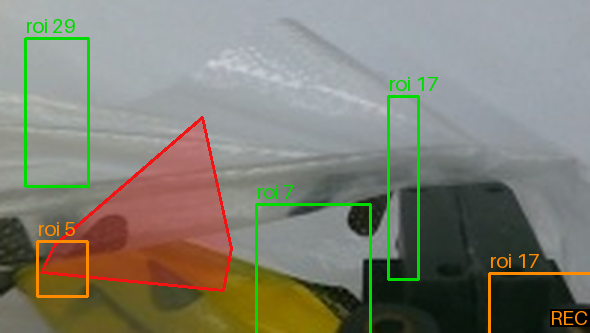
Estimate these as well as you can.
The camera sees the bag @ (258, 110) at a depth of 18.7 cm.
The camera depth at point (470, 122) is 16.7 cm.
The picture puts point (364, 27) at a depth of 19.4 cm.
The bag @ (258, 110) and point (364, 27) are 4.1 cm apart.
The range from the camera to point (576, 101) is 16.4 cm.
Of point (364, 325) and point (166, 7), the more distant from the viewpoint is point (166, 7).
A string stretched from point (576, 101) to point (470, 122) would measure 2.9 cm.
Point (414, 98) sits 17.6 cm from the camera.
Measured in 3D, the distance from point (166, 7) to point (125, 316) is 11.7 cm.
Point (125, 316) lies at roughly 13.4 cm from the camera.
